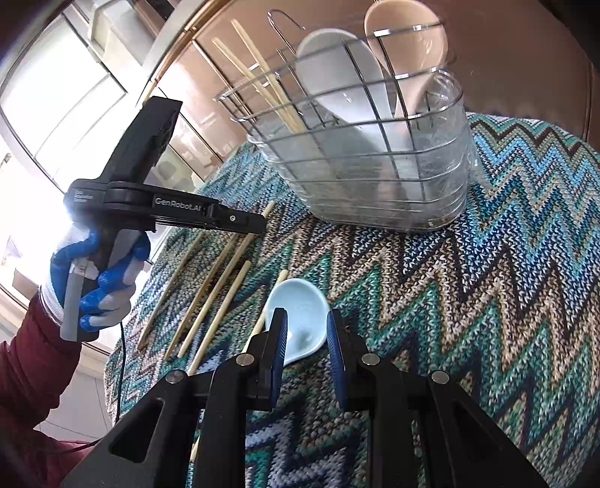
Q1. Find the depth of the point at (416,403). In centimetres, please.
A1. around 6.4 centimetres

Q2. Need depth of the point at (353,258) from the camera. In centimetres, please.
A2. around 17.7 centimetres

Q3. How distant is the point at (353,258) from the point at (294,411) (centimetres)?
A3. around 12.1 centimetres

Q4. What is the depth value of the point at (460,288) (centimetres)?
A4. around 12.3 centimetres

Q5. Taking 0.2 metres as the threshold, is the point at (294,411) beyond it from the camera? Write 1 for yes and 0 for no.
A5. 0

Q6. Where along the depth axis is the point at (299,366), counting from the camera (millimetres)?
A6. around 149 millimetres

